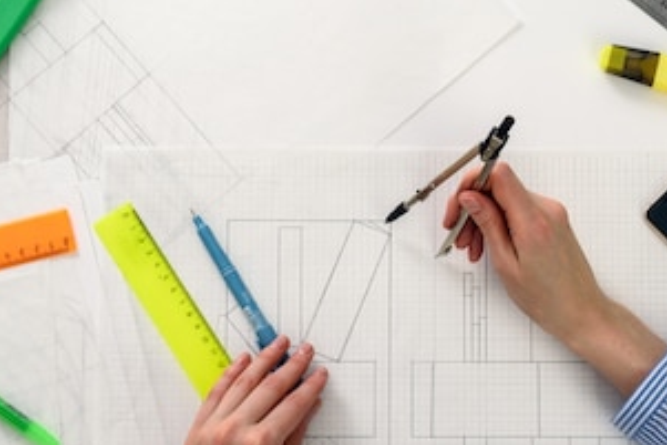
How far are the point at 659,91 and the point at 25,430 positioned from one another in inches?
23.8

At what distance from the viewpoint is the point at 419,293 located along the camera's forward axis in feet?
3.01

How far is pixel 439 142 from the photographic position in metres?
0.92

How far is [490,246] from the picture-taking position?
886 millimetres

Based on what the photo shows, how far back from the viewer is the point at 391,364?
36.0 inches

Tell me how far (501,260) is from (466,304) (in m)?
0.06

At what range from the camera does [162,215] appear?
0.94m

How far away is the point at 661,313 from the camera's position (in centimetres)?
91

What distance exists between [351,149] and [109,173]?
0.21 meters

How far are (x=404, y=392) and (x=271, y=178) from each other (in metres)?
0.21

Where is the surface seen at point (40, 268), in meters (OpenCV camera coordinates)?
(-0.25, 0.04, 0.94)

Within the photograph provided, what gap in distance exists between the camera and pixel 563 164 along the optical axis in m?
0.91

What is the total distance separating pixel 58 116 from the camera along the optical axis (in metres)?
0.95

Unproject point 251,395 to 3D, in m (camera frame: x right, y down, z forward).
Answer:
(-0.07, 0.14, 0.89)

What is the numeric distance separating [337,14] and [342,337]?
275 mm

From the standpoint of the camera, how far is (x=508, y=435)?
0.90 metres

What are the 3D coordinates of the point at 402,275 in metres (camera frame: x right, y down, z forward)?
(0.06, 0.05, 0.92)

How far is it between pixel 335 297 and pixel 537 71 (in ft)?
0.85
